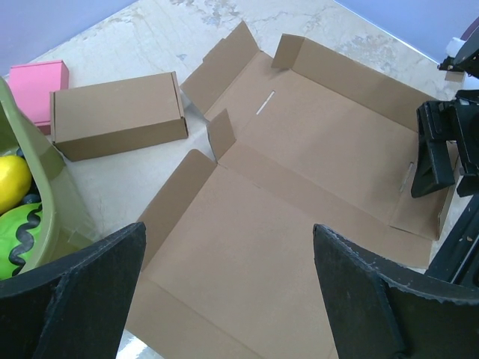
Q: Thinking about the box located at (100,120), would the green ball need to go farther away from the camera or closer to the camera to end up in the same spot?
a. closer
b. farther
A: b
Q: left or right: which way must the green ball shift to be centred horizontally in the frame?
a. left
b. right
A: b
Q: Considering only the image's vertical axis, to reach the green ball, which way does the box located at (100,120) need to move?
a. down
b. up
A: a
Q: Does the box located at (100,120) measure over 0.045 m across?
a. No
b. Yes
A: b
